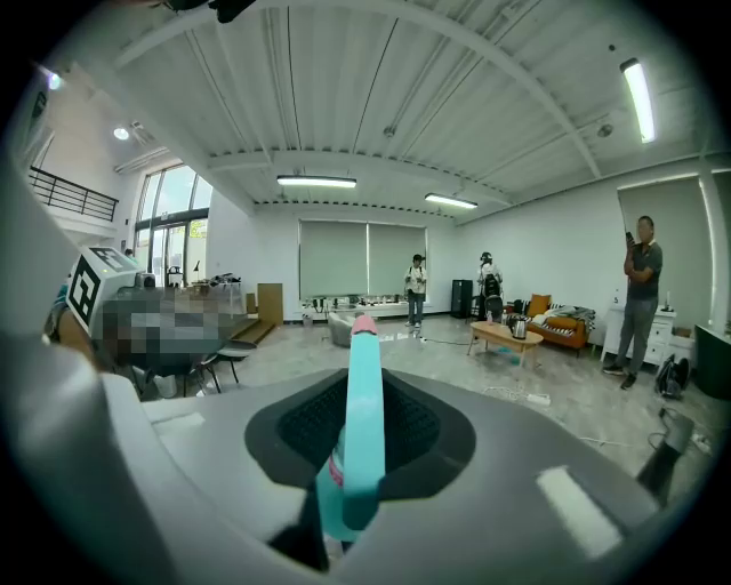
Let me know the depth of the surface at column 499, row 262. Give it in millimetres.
Estimated at 3499 millimetres.

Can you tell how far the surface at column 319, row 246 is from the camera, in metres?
The camera is 4.192 metres from the surface at column 319, row 246.

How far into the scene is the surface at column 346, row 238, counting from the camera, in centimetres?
Around 432.2 centimetres.

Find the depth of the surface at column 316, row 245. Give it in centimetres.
I'd estimate 417.8 centimetres.

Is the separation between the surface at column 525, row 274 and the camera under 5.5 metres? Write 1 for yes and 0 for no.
1

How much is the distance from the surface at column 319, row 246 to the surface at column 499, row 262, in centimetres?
Best guess: 442.5 centimetres.

